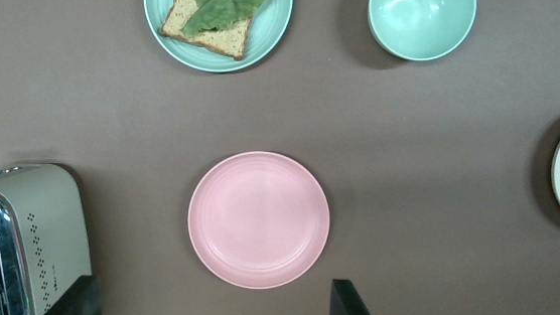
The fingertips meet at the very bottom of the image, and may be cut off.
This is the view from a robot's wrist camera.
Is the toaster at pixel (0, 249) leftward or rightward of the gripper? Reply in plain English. In this image, the toaster at pixel (0, 249) sits on the gripper's left.
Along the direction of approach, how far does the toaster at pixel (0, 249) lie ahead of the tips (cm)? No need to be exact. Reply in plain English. Measured along the approach axis, the fingertips are short of the toaster at pixel (0, 249) by 23 cm.
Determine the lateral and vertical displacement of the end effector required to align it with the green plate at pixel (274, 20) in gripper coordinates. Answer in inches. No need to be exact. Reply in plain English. In the gripper's own frame, pointing the fingers straight at the green plate at pixel (274, 20) calls for a shift of 2 in to the right and 8 in up.
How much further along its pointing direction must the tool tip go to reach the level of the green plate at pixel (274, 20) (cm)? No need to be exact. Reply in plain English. In the pointing direction, the distance still to close between the jaws and the green plate at pixel (274, 20) is 38 cm.
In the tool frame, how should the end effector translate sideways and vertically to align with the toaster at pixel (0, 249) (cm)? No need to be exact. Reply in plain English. The alignment correction needed for the toaster at pixel (0, 249) in the gripper's frame is 24 cm to the left and 6 cm down.
